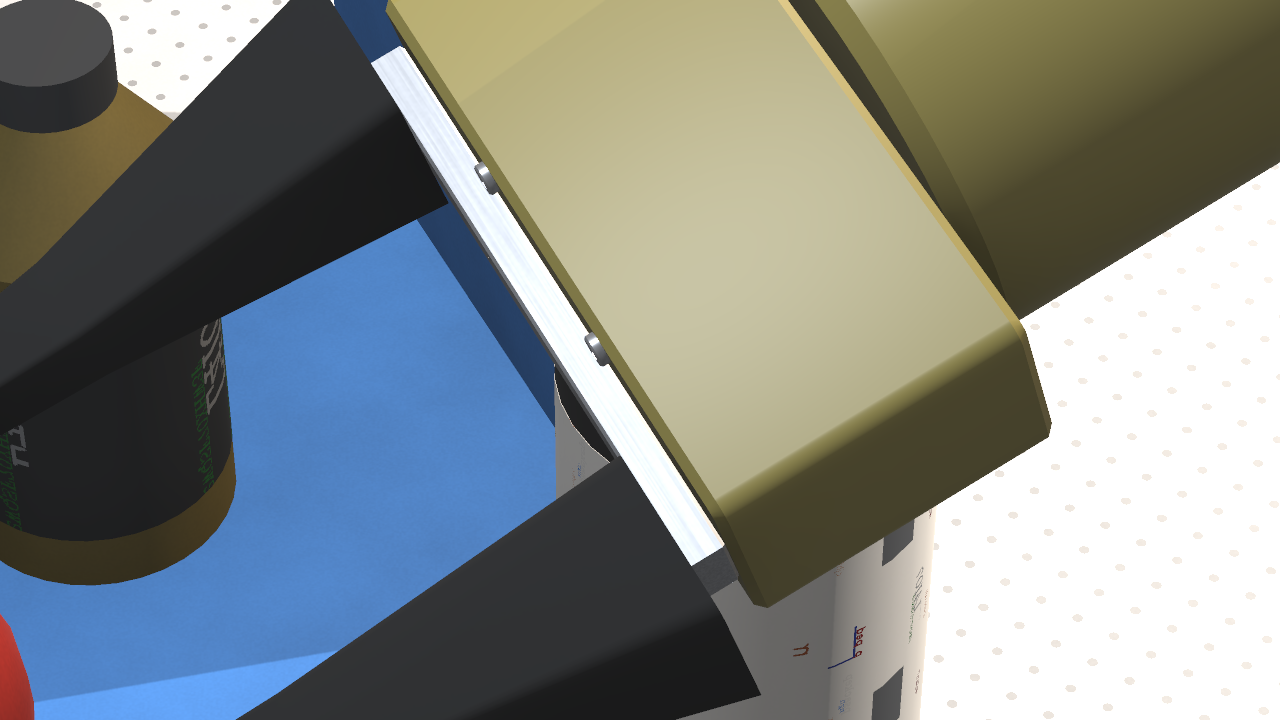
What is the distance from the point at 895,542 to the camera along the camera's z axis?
76.4 centimetres

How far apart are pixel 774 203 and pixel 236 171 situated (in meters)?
0.083

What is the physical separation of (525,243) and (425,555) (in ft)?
1.180

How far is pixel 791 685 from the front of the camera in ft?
2.546

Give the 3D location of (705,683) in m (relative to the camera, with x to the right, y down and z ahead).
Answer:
(0.009, 0.044, 0.543)

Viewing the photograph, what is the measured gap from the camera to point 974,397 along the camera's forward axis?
54.1 cm

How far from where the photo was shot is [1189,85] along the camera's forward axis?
1.794ft

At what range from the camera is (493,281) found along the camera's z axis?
96.4 centimetres

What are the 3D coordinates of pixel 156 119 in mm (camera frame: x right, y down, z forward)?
(-106, -53, 870)

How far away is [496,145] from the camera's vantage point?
567 mm

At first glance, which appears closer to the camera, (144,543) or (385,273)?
(144,543)

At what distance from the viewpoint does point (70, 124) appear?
84.4 cm

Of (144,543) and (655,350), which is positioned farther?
(144,543)

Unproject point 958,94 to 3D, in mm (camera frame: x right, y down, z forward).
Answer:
(43, -36, 539)

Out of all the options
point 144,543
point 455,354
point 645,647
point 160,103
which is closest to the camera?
point 645,647

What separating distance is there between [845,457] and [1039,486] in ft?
1.385

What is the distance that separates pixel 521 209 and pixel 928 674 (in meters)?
0.369

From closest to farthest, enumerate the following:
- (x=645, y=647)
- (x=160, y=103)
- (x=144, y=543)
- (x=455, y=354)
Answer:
1. (x=645, y=647)
2. (x=144, y=543)
3. (x=455, y=354)
4. (x=160, y=103)

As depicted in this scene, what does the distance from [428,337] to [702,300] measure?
43.3cm

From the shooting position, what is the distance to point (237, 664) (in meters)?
0.900

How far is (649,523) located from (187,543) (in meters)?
0.401

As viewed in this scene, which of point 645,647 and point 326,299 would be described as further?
point 326,299

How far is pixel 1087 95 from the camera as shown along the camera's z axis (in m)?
0.543
